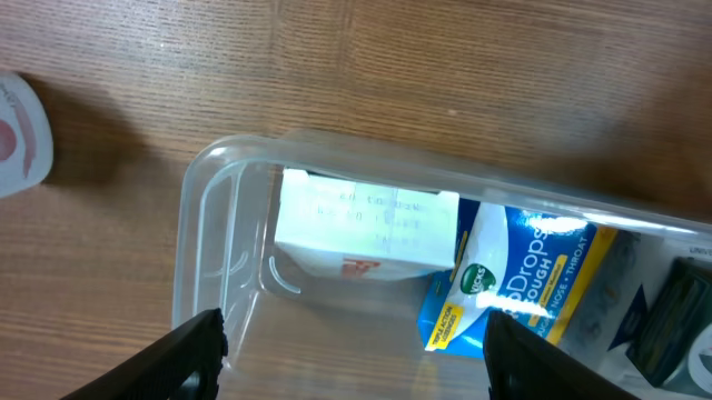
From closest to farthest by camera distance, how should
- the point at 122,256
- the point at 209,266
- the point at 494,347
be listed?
the point at 494,347
the point at 209,266
the point at 122,256

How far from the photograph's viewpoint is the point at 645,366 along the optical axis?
7.18 inches

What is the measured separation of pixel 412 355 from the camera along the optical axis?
0.847 feet

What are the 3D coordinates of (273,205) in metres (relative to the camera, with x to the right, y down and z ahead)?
(-0.050, 0.002, 0.217)

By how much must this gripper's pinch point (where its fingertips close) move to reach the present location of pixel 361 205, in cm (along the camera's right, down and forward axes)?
(0.2, -3.2, 4.0)

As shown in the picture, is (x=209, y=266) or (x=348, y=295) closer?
(x=209, y=266)

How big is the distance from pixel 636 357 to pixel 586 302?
3.4 cm

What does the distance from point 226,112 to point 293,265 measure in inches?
3.94

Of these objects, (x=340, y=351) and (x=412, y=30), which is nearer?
(x=412, y=30)

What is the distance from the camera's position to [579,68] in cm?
19.5

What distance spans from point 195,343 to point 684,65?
26.8 cm

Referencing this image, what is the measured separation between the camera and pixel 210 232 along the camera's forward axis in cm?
12.4

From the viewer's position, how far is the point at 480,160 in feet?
0.69

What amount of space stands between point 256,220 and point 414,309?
0.393 feet

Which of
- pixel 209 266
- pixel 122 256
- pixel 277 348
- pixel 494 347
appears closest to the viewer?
pixel 494 347

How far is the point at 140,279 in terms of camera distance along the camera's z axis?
23.2 centimetres

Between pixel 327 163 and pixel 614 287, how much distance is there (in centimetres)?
19.4

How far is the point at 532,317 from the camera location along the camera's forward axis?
206 mm

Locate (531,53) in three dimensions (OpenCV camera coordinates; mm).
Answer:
(93, -79, 193)

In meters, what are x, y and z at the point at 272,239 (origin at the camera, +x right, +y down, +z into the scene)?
(-0.053, 0.024, 0.224)

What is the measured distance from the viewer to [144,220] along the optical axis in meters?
0.22

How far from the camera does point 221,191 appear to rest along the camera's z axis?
0.385 ft

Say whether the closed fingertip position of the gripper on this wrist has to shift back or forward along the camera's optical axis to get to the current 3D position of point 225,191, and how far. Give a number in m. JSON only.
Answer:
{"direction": "forward", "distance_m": 0.024}

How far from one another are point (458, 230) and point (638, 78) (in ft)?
0.43

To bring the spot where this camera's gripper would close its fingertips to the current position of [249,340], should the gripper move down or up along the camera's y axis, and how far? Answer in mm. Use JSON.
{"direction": "down", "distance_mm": 63}

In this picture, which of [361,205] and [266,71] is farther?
[266,71]

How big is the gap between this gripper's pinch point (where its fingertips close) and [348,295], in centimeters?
14.7
